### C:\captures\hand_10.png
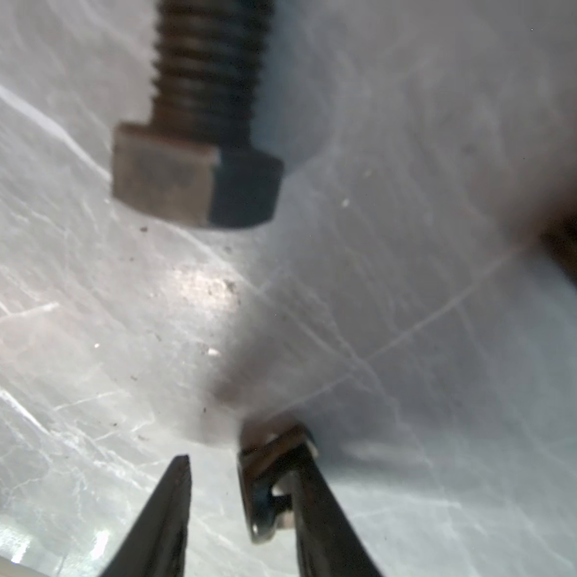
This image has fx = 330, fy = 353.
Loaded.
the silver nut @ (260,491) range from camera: 92 millimetres
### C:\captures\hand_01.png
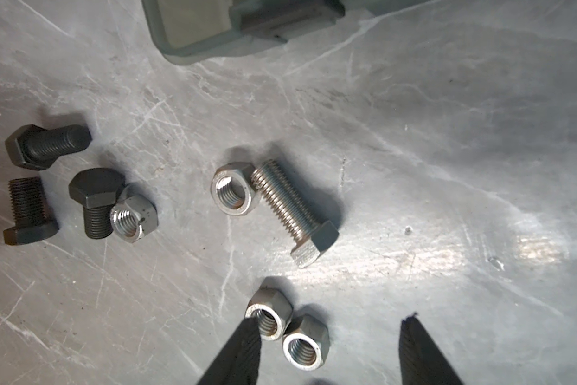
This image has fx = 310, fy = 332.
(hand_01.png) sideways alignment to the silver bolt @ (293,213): left 19 millimetres
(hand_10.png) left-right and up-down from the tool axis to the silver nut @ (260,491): right 4 millimetres, then down 1 millimetre
